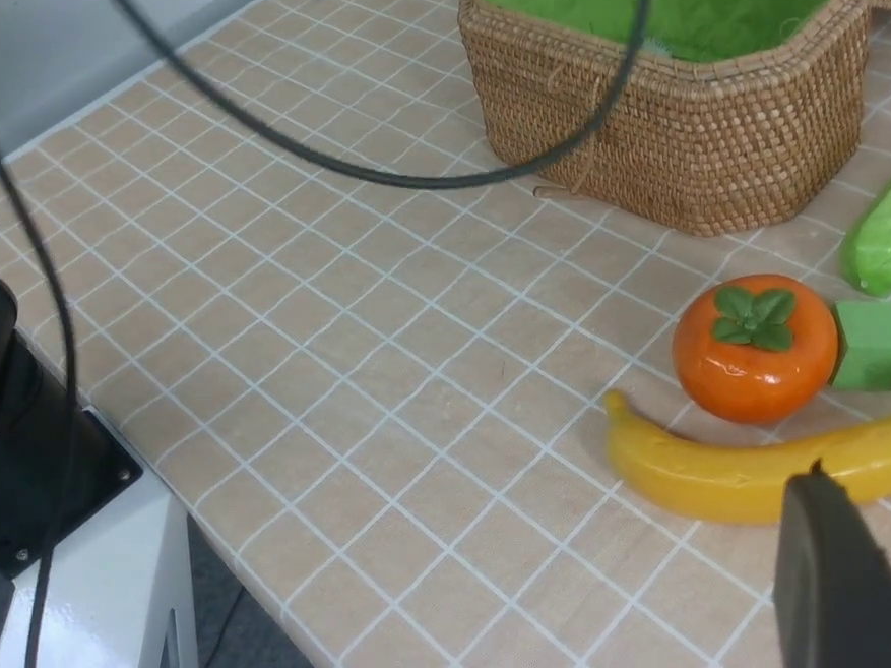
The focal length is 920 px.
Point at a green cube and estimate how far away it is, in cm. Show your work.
Position in the image: (873, 336)
Opposite edges: (871, 390), (874, 301)
Span in pixels = sqrt((874 - 871)^2 + (390 - 301)^2) = 89 px
Actual span: about 4.9 cm
Distance = focal length * actual span / span in pixels = 920 * 4.9 / 89 = 50.7 cm
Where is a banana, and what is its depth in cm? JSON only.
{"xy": [714, 483], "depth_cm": 46.1}
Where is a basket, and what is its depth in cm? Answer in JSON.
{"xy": [728, 137], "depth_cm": 54.9}
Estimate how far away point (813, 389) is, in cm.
48.6
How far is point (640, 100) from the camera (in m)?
0.559
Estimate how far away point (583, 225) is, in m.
0.653
